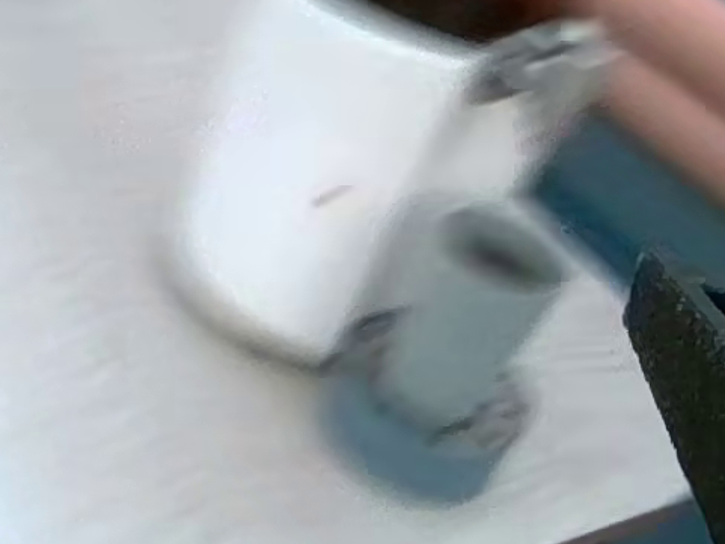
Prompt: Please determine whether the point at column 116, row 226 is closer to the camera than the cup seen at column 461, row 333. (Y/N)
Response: N.

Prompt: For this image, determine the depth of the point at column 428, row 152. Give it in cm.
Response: 59.4 cm.

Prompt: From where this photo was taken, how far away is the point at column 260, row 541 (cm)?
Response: 54.2 cm.

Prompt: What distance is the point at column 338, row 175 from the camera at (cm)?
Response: 60.3 cm.

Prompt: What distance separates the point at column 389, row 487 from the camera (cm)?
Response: 60.4 cm.

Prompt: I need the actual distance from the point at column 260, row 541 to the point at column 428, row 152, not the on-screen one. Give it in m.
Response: 0.245 m.

